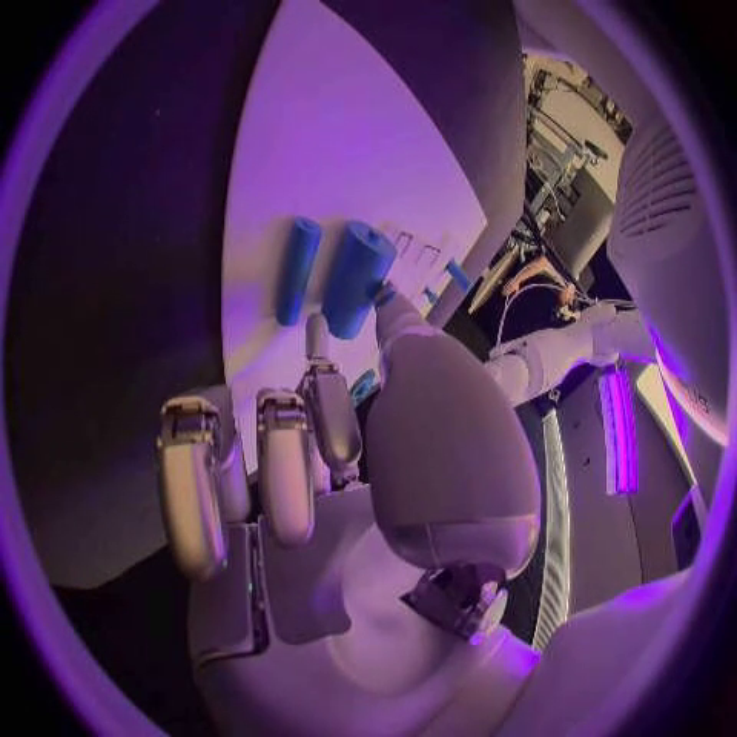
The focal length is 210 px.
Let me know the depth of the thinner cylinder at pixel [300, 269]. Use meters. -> 0.093 meters
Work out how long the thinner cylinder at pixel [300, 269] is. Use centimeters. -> 4.8 centimeters
